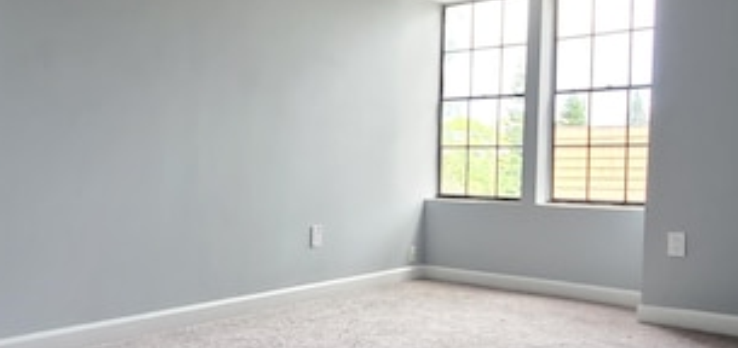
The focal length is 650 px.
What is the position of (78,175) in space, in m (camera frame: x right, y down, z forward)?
(-1.18, 0.00, 2.69)

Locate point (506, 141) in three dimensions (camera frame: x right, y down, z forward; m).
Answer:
(0.96, -0.23, 4.47)

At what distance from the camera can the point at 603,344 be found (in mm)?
2868

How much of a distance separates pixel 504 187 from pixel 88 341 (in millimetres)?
2788

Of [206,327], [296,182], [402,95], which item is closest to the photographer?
[206,327]

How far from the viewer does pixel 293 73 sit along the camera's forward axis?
144 inches

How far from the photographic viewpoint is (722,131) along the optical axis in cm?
313

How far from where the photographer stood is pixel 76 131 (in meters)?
2.68

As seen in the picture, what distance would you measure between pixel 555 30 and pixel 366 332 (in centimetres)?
240

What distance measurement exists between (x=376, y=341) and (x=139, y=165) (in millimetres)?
1299

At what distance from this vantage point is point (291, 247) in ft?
12.0

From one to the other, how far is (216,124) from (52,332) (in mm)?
1170

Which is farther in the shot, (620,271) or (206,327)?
(620,271)

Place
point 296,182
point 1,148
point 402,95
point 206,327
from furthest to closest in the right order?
1. point 402,95
2. point 296,182
3. point 206,327
4. point 1,148

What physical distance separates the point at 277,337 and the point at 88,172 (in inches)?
41.9

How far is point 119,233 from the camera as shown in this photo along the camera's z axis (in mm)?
2848

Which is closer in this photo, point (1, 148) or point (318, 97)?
point (1, 148)

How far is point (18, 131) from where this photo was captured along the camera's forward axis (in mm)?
2503

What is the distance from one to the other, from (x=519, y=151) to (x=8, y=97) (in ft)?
10.0

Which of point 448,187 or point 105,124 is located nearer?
point 105,124

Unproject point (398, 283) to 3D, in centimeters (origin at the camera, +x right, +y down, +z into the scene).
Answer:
(20, 72, 434)

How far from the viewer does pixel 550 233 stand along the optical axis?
13.2 ft

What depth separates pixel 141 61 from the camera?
2.90 metres
